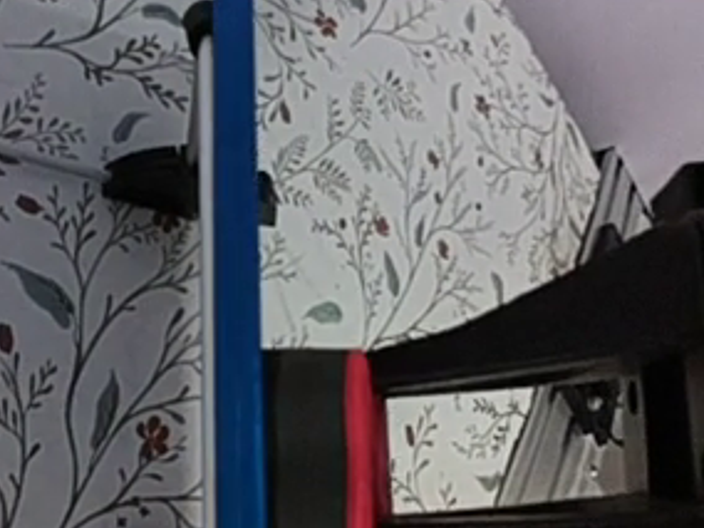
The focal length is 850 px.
What's the camera depth reading for the surface at 8,172? 27.4cm
The surface at 172,254 to the surface at 189,288, how far? 1.5cm
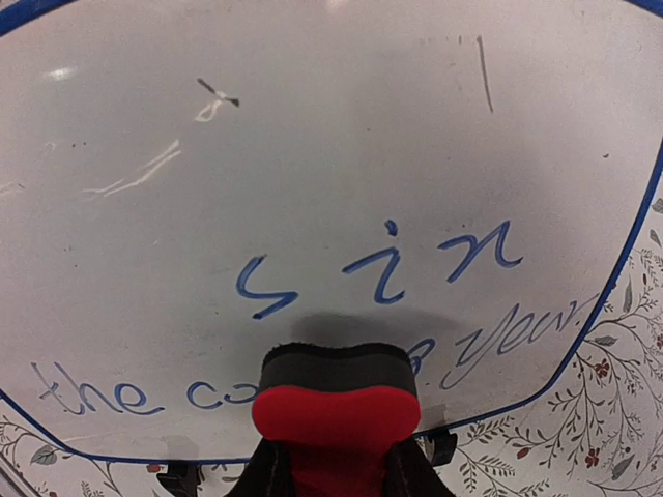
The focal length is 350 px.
What's the camera depth reading for the surface at 265,378? 7.5cm
The surface at 484,176 to the surface at 133,254, how far? 9.3cm
